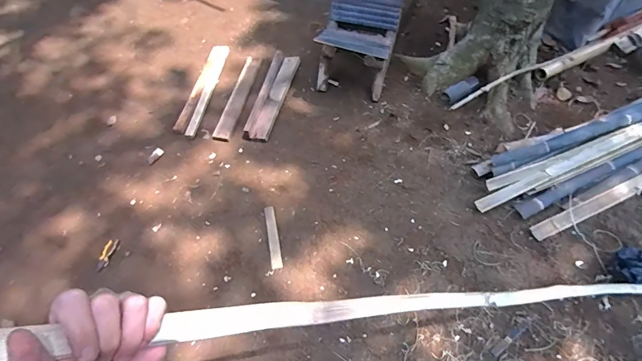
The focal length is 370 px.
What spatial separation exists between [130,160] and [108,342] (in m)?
1.996

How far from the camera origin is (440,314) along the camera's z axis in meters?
1.475

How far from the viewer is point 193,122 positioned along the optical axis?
7.023 feet

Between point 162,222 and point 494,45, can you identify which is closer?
point 162,222

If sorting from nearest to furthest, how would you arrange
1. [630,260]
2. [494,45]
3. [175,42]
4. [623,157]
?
[630,260], [623,157], [494,45], [175,42]

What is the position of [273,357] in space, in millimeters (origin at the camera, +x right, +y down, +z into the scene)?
(-183, 690, 1427)

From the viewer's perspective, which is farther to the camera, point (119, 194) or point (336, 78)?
point (336, 78)

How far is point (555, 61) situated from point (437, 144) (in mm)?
893

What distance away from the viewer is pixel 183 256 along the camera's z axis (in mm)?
1700

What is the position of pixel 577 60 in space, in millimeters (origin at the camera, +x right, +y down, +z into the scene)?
(1500, -699, 2143)

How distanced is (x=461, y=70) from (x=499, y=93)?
0.864 ft

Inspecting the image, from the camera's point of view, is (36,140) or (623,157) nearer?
(623,157)

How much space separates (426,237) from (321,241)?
0.479 metres

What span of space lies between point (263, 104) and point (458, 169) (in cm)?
114.5

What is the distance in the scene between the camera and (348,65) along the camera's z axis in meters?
2.241

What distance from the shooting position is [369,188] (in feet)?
6.029

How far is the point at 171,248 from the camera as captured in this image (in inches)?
68.21

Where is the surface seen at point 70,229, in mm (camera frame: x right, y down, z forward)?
(-1255, 246, 1837)

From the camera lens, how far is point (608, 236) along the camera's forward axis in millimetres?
1573

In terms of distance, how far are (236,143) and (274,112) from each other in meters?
0.290

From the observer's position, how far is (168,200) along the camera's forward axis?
187.2 centimetres

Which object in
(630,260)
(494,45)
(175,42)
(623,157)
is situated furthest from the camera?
(175,42)

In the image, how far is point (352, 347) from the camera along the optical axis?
1.414 meters
